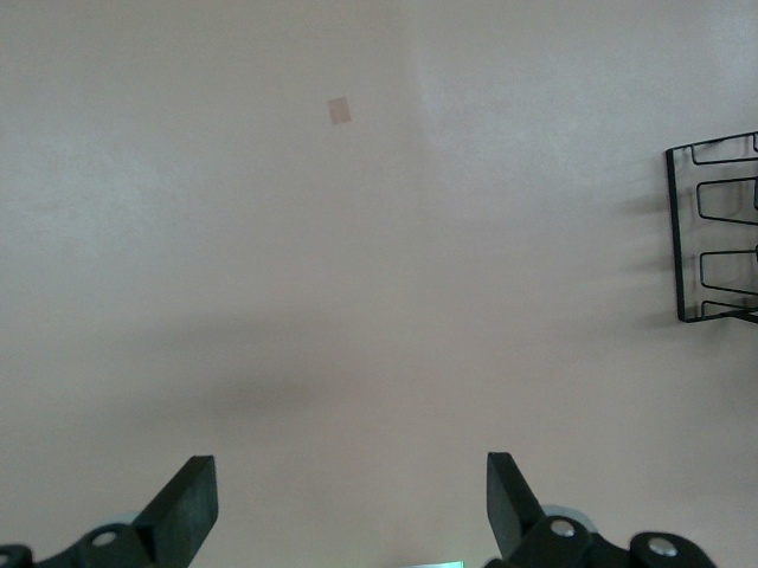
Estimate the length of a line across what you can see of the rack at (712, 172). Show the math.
True size ≈ 23.0 cm
Edge pixels: (711, 140), (711, 318)
Size in pixels = 318 − 140 = 178 px
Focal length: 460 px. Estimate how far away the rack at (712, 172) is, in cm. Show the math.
Distance from the camera = focal length × true size / size in pixels = 460 × 23.0 / 178 = 59.4 cm
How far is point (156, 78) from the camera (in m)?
0.557
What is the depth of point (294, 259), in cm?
59.2
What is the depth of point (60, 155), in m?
0.571
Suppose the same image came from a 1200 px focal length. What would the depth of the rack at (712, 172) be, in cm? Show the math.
Distance from the camera = focal length × true size / size in pixels = 1200 × 23.0 / 178 = 155.1 cm
